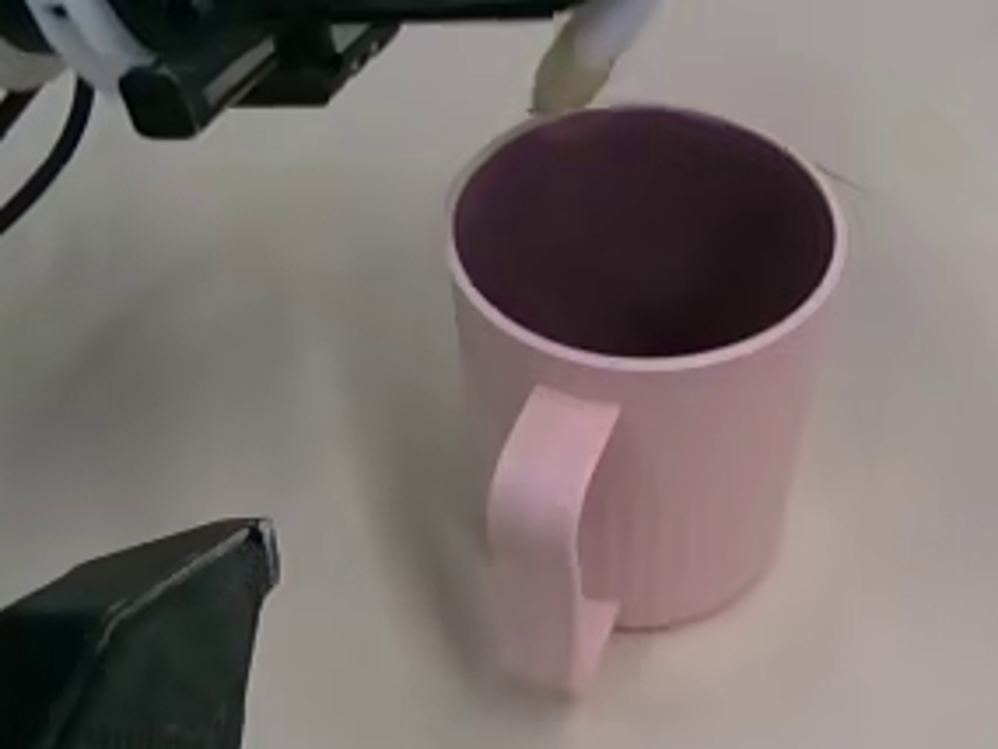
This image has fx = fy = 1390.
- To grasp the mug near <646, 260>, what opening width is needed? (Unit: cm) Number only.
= 6.5
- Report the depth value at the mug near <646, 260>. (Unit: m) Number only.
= 0.304
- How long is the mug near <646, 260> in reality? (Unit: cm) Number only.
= 11.2
